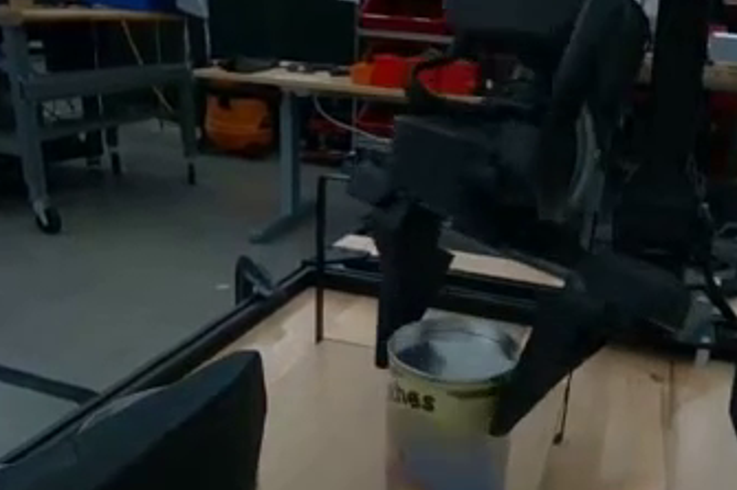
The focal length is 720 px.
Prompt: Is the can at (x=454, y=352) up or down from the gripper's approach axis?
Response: down

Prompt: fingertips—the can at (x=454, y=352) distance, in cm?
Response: 24.5cm

